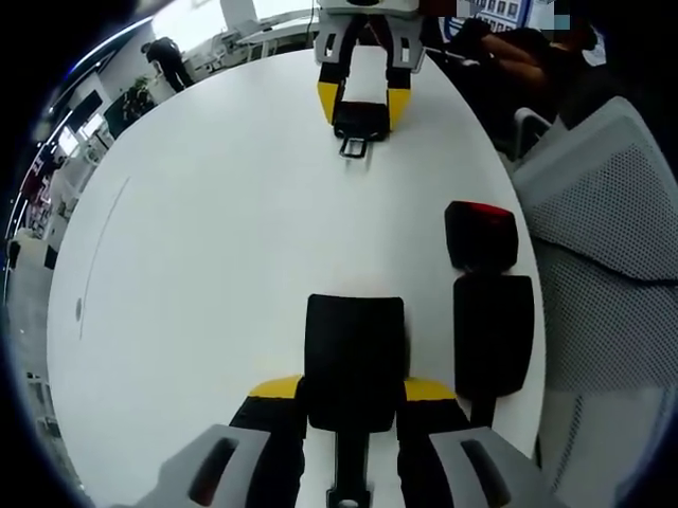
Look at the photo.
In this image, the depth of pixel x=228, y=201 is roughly 17.6 centimeters.
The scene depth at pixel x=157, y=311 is 14.4 centimeters.
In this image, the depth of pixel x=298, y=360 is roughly 13.0 centimeters.
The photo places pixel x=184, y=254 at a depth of 16.1 centimeters.
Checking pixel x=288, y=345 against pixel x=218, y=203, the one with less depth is pixel x=288, y=345.
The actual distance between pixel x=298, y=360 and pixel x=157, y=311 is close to 14.2 centimeters.
